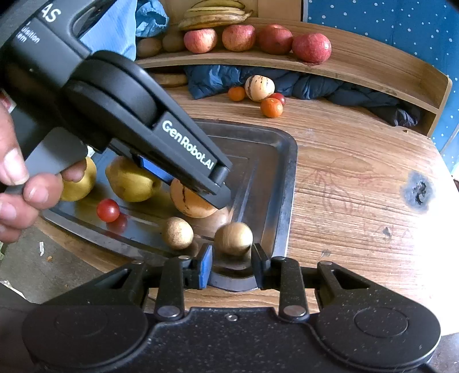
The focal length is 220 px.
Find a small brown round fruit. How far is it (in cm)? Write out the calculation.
Position in the image: (233, 238)
Edges: (214, 238), (253, 238)
Span in the image = 253 - 214 = 39 px
Physical span ≈ 2.7 cm
Distance = focal length * physical span / span in the image = 220 * 2.7 / 39 = 15.2 cm
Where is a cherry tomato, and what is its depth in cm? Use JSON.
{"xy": [107, 210], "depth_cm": 18.7}
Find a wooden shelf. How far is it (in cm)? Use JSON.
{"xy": [358, 66], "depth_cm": 30.9}
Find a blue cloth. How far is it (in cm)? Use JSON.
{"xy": [315, 83], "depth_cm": 31.4}
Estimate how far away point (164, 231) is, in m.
0.169
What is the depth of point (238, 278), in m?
0.150
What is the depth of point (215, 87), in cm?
34.6
